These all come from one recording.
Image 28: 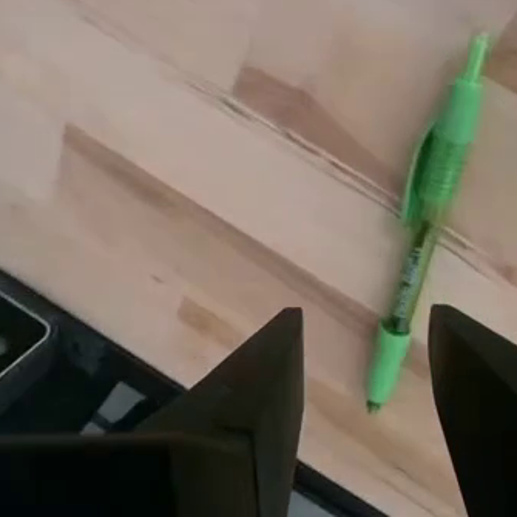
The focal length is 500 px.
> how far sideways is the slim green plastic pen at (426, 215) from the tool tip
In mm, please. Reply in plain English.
23 mm to the right or so.
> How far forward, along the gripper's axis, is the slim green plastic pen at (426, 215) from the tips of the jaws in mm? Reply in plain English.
The slim green plastic pen at (426, 215) is 53 mm ahead.
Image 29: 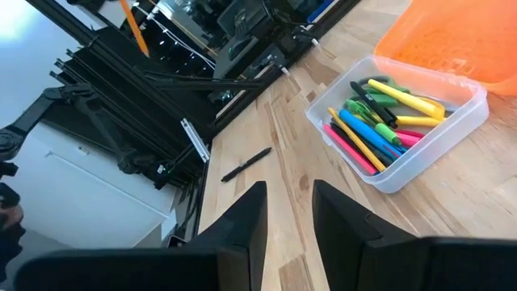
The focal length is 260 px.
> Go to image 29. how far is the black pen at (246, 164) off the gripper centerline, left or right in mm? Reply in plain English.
Looks like 47 mm to the left.
